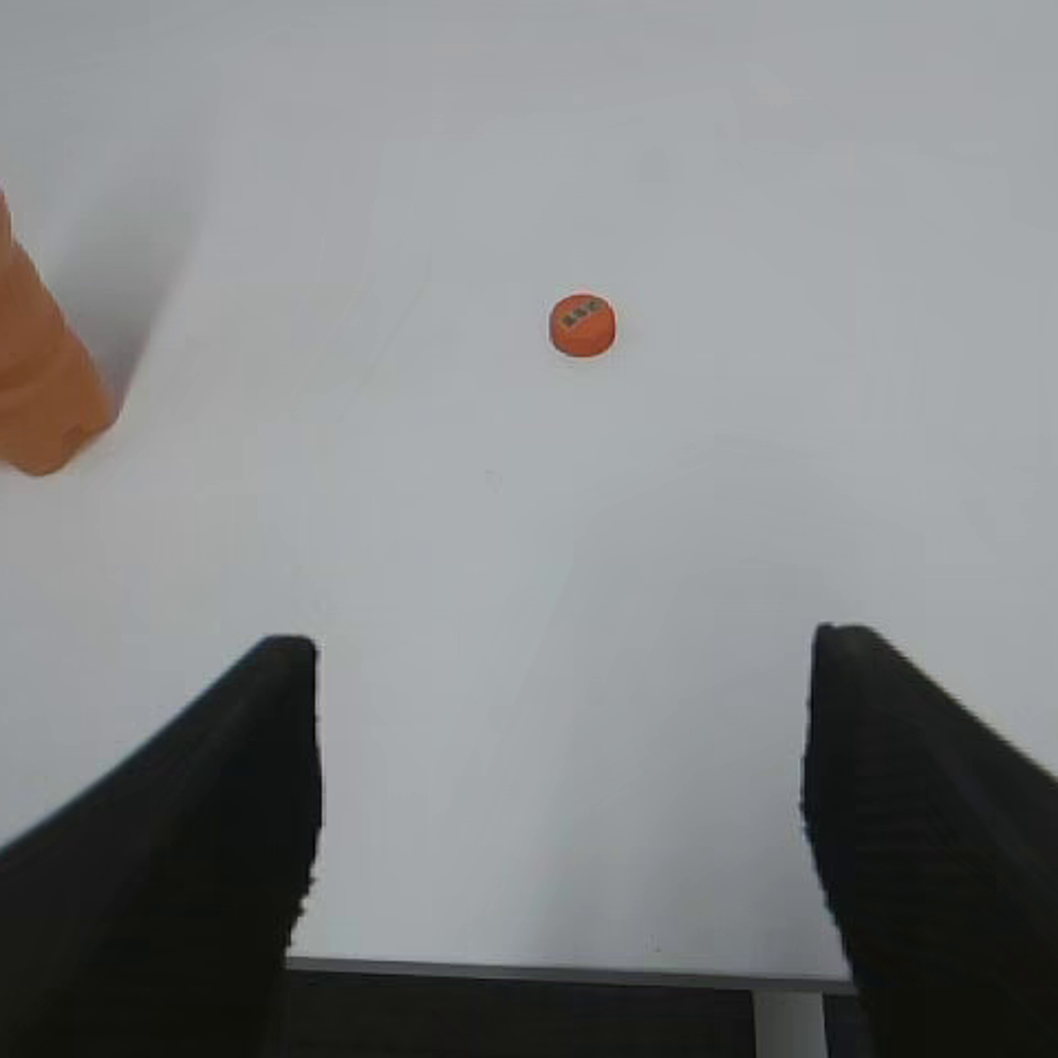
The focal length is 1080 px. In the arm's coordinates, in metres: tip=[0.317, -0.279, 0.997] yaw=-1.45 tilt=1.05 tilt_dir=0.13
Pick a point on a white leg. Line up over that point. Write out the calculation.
White leg: pixel (785, 1015)
Going straight down, the gripper lands at: (573, 1055)
Offset right in the picture: about 0.066 m
Offset up in the picture: about 0.013 m
Picture right, in the arm's axes = (cos(yaw), sin(yaw)) = (cos(-1.45), sin(-1.45)) = (0.121, -0.993)
Picture up, in the arm's axes = (-sin(yaw), cos(yaw)) = (0.993, 0.121)
Move = offset right * picture right + offset up * picture up = 0.066 * (0.121, -0.993) + 0.013 * (0.993, 0.121) = (0.021, -0.064) m
Goal = tip + move = (0.317, -0.279) + (0.021, -0.064) = (0.338, -0.343) m
Distance to move = sqrt(0.021^2 + (-0.064)^2) = 0.067 m
Lined up to begin with (within 0.02 m)? 0.067 >= 0.02, so no
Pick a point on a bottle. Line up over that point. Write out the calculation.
Bottle: pixel (16, 395)
Going straight down, the gripper lands at: (573, 1055)
Offset right in the picture: about -0.197 m
Offset up in the picture: about 0.209 m
Picture right, in the arm's axes = (cos(yaw), sin(yaw)) = (cos(-1.45), sin(-1.45)) = (0.121, -0.993)
Picture up, in the arm's axes = (-sin(yaw), cos(yaw)) = (0.993, 0.121)
Move = offset right * picture right + offset up * picture up = -0.197 * (0.121, -0.993) + 0.209 * (0.993, 0.121) = (0.184, 0.221) m
Goal = tip + move = (0.317, -0.279) + (0.184, 0.221) = (0.501, -0.058) m
Distance to move = sqrt(0.184^2 + 0.221^2) = 0.288 m
Lined up to begin with (within 0.02 m)? 0.288 >= 0.02, so no
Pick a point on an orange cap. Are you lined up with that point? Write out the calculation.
Orange cap: pixel (585, 320)
Going straight down, the gripper lands at: (573, 1055)
Offset right in the picture: about 0.009 m
Offset up in the picture: about 0.276 m
Picture right, in the arm's axes = (cos(yaw), sin(yaw)) = (cos(-1.45), sin(-1.45)) = (0.121, -0.993)
Picture up, in the arm's axes = (-sin(yaw), cos(yaw)) = (0.993, 0.121)
Move = offset right * picture right + offset up * picture up = 0.009 * (0.121, -0.993) + 0.276 * (0.993, 0.121) = (0.275, 0.024) m
Goal = tip + move = (0.317, -0.279) + (0.275, 0.024) = (0.592, -0.255) m
Distance to move = sqrt(0.275^2 + 0.024^2) = 0.276 m
Lined up (within 0.02 m)? 0.276 >= 0.02, so no
